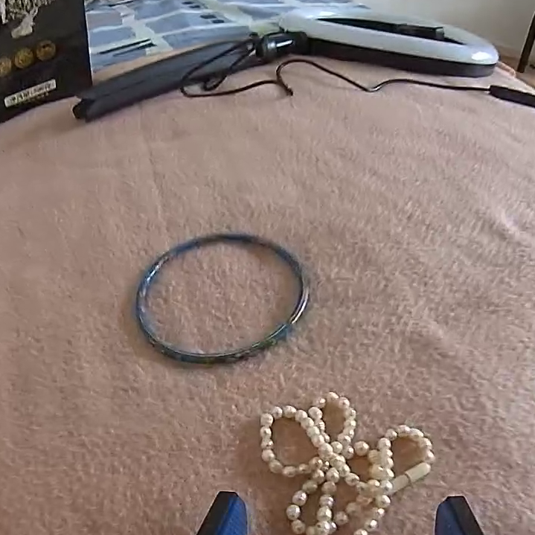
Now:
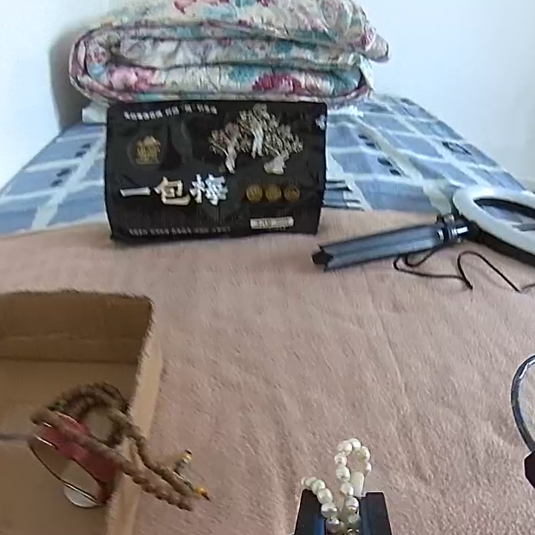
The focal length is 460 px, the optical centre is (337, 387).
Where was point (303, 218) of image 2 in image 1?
[69, 76]
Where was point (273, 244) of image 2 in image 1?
[34, 117]
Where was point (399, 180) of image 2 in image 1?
[221, 25]
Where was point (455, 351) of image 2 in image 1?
[259, 163]
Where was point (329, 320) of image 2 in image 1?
[75, 172]
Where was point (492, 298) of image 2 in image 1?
[325, 100]
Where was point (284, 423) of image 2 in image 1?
out of view
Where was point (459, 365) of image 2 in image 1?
[262, 179]
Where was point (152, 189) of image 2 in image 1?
out of view
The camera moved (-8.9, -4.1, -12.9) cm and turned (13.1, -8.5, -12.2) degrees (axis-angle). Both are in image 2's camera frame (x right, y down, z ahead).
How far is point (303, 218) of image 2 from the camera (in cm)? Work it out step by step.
Match in image 1: (69, 76)
Lens distortion: too large to triangulate
Estimated depth ~ 47.9 cm
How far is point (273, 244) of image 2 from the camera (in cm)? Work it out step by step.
Match in image 1: (34, 117)
Lens distortion: too large to triangulate
Estimated depth ~ 47.4 cm
